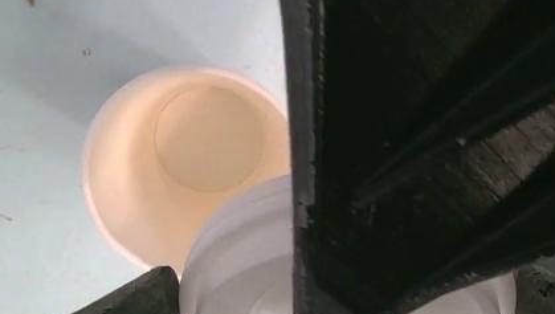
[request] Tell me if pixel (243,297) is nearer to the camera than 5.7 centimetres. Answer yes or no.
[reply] no
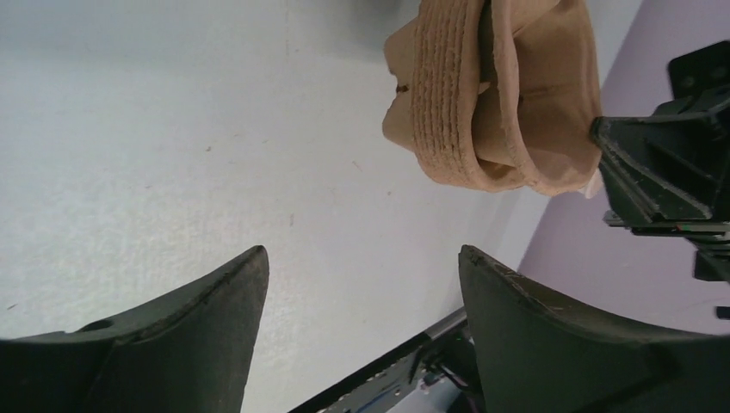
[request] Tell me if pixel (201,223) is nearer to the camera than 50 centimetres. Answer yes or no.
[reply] yes
